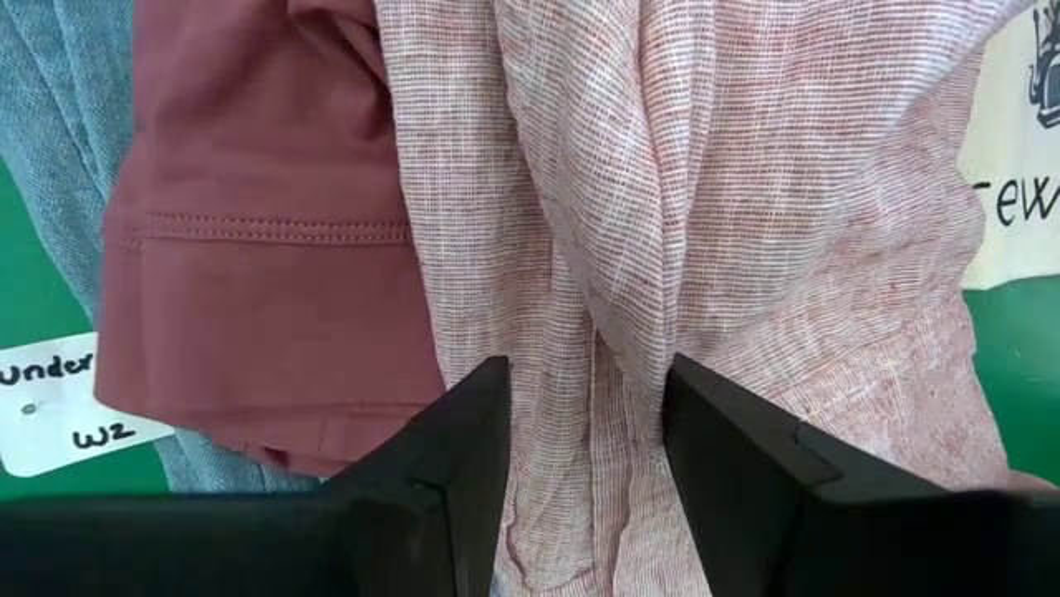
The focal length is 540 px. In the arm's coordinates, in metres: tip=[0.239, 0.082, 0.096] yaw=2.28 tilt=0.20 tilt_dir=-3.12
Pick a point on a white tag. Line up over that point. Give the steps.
White tag: at (48, 398)
Spot straight below the gripper: (573, 376)
Offset right in the image ~ -0.137 m
Offset up in the image ~ -0.015 m
Image right, in the arm's axes = (cos(yaw), sin(yaw)) = (cos(2.28), sin(2.28)) = (-0.651, 0.759)
Image up, in the arm's axes = (-sin(yaw), cos(yaw)) = (-0.759, -0.651)
Move = offset right * image right + offset up * image up = -0.137 * (-0.651, 0.759) + (-0.015) * (-0.759, -0.651) = (0.101, -0.094) m
New position = tip + move = (0.239, 0.082) + (0.101, -0.094) = (0.340, -0.012) m
Distance to move = sqrt(0.101**2 + (-0.094)**2) = 0.138 m
Lined up already (within 0.02 m)? 0.138 >= 0.02, so no
